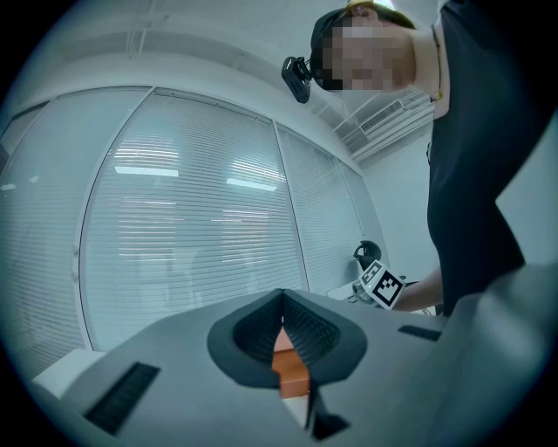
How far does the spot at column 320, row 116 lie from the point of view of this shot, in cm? 215.2 cm
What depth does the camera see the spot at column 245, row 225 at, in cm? 70.6 cm
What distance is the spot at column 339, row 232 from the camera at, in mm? 1154 mm
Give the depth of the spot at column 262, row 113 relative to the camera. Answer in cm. 106.1 cm
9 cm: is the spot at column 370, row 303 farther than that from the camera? Yes
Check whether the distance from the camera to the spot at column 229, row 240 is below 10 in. No
